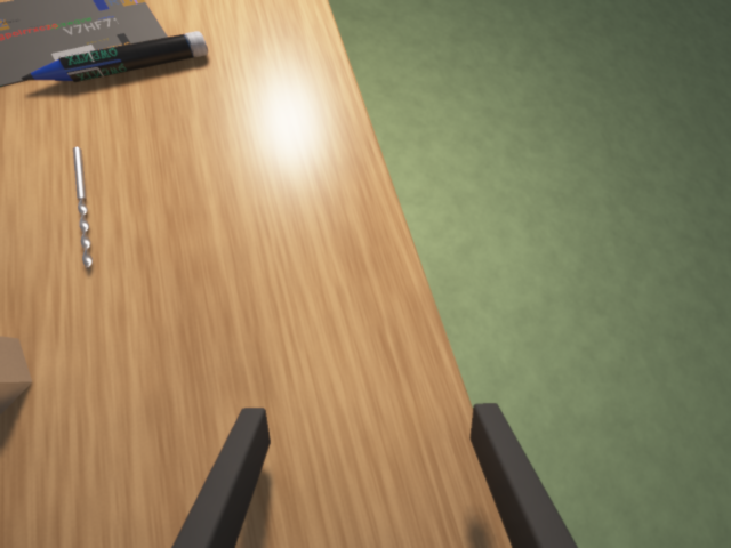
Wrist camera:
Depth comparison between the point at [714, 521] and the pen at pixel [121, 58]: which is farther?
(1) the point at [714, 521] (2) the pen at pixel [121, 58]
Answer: (1) the point at [714, 521]
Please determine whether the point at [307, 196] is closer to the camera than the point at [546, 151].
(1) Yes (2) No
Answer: (1) Yes
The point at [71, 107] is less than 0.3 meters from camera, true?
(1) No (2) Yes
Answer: (2) Yes
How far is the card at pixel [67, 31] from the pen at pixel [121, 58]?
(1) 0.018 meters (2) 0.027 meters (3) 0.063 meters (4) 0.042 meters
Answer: (4) 0.042 meters
